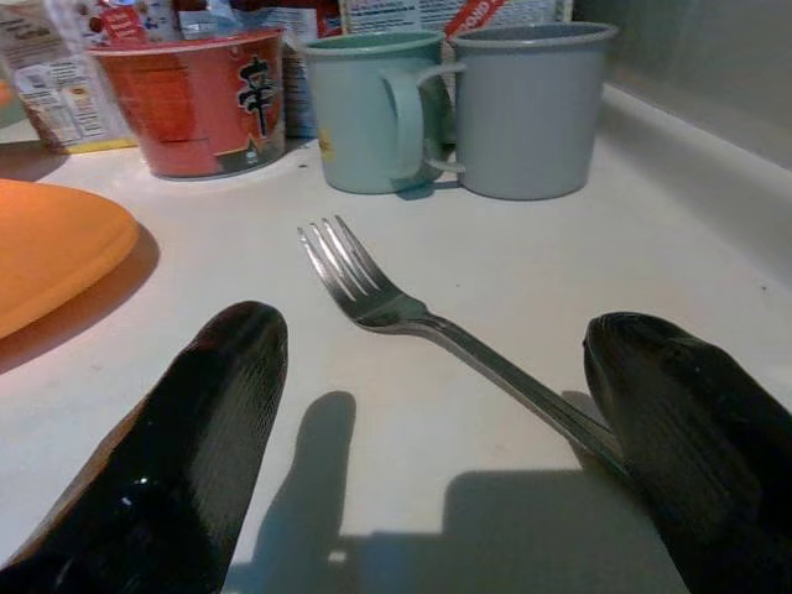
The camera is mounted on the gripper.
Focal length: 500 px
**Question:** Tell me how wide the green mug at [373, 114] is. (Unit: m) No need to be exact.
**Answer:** 0.08

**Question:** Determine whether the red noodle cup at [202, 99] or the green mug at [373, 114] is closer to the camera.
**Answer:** green mug

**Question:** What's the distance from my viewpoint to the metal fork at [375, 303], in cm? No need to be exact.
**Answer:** 20

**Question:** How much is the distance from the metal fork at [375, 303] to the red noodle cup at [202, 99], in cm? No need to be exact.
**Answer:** 21

